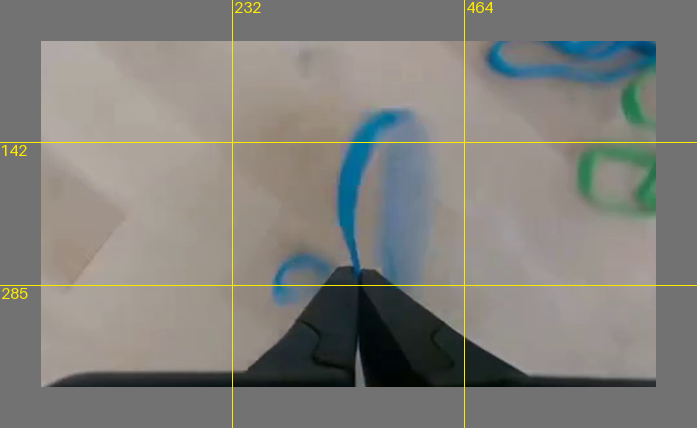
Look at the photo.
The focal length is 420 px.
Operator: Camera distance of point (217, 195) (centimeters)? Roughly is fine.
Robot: ~17 centimetres
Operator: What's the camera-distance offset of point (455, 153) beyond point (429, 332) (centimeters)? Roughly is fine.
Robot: ~10 centimetres
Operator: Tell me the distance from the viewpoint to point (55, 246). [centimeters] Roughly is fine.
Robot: ~17 centimetres
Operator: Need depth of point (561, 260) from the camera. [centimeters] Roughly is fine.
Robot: ~19 centimetres
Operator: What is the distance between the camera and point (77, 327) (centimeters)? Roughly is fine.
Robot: ~18 centimetres
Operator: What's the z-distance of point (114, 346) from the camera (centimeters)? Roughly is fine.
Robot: ~18 centimetres
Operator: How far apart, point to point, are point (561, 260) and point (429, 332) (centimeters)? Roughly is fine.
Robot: ~14 centimetres
